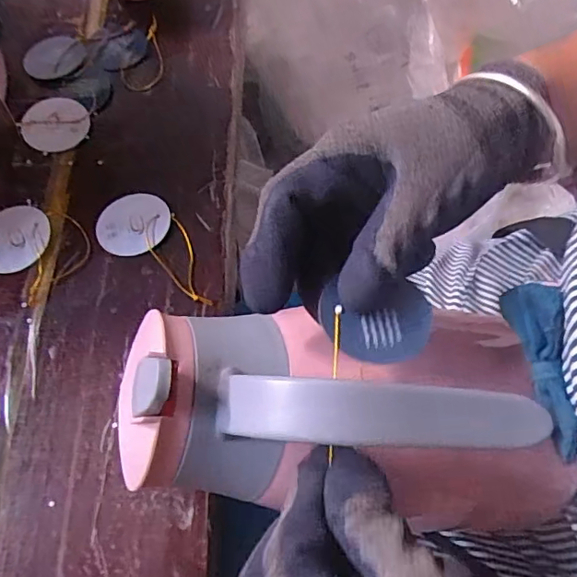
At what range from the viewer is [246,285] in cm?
24.0

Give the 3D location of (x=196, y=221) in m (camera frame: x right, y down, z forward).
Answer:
(-0.067, -0.049, 0.386)

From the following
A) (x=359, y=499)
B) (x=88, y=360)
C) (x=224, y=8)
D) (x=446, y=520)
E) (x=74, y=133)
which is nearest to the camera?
(x=359, y=499)

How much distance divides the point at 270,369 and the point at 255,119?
50.8cm

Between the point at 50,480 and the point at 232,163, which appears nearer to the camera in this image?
the point at 50,480

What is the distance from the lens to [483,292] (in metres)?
0.421

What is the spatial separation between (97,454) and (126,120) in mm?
262

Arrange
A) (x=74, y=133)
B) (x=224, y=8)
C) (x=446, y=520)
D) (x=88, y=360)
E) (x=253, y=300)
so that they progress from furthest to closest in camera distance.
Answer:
(x=224, y=8), (x=74, y=133), (x=88, y=360), (x=446, y=520), (x=253, y=300)

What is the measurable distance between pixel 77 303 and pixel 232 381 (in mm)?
187

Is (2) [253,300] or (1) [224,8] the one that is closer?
(2) [253,300]

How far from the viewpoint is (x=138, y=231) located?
37.7 cm

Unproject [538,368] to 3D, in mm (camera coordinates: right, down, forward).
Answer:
(126, 40, 263)

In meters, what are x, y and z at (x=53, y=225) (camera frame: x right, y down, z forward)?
(-0.169, -0.045, 0.378)

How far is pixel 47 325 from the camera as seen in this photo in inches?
13.84

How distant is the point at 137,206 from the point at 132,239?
0.087 ft

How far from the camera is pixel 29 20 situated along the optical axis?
45.1 cm

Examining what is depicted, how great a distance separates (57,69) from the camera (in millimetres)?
438

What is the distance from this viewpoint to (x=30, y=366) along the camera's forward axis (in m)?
0.341

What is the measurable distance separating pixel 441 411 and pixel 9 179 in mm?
359

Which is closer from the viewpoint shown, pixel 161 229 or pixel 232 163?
pixel 161 229

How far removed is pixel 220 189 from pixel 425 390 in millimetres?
247

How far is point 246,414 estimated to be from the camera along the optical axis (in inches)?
8.18

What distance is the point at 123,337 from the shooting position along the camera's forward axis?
353 millimetres
